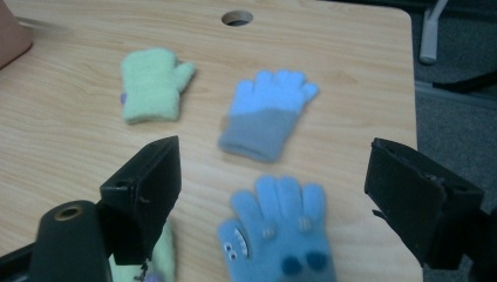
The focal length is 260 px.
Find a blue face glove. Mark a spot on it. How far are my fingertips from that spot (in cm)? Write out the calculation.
Where the fingertips would meet: at (268, 155), depth ≈ 11.2 cm
Blue face glove: at (278, 235), depth ≈ 18.7 cm
Ahead = object depth - fingertip depth = 18.7 - 11.2 = 7.5 cm
Right of the fingertips ≈ 1.3 cm
Down from the fingertips ≈ 6.3 cm
Total distance = √(ahead² + right² + down²) = √(7.5² + 1.3² + 6.3²) = 9.9 cm
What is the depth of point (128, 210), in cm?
6.5
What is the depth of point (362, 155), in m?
0.235
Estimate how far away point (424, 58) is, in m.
1.208
